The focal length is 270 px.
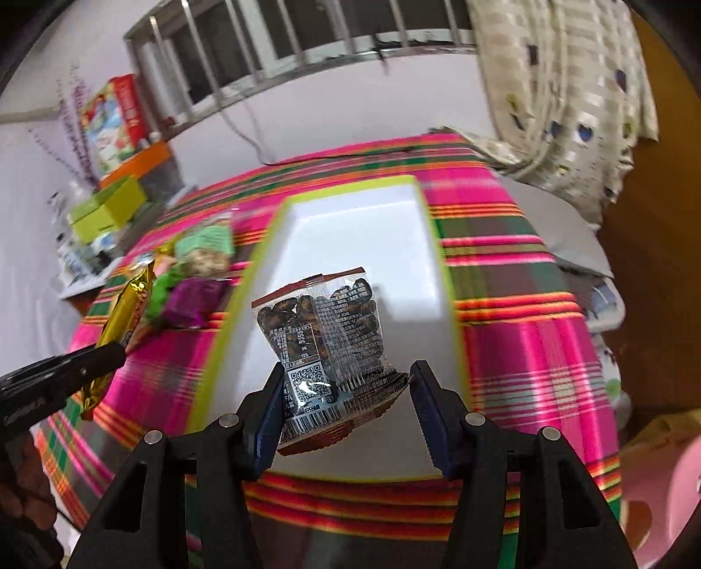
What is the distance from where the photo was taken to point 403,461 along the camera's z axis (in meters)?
0.121

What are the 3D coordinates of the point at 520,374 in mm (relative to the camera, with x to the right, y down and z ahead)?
(104, 47, 136)

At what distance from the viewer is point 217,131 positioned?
0.662 m

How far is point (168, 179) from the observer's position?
720mm

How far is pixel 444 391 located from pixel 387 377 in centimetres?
2.4

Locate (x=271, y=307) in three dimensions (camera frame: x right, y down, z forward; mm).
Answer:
(-42, 5, 140)

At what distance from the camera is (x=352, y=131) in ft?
2.116

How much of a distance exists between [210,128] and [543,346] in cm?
95.9

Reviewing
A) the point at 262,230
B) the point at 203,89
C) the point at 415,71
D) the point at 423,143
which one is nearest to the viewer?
the point at 262,230

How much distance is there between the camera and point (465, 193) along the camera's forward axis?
0.941 feet

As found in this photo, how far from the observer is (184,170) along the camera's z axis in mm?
768

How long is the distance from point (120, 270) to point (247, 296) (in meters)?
0.482

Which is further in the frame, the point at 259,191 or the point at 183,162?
the point at 183,162

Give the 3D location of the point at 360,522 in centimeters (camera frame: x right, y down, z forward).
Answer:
(0.6, 11.8, 10.4)

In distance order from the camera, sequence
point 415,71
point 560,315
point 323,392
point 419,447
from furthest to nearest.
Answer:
1. point 415,71
2. point 560,315
3. point 419,447
4. point 323,392

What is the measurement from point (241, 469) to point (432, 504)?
10.2 cm

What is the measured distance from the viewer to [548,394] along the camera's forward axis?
4.77 inches

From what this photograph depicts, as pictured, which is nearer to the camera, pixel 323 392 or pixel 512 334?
pixel 323 392

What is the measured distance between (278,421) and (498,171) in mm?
759

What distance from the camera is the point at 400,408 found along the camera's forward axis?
14.3 centimetres

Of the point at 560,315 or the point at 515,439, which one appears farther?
the point at 560,315

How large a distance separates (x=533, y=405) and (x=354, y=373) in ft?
0.366

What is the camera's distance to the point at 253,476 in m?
0.060
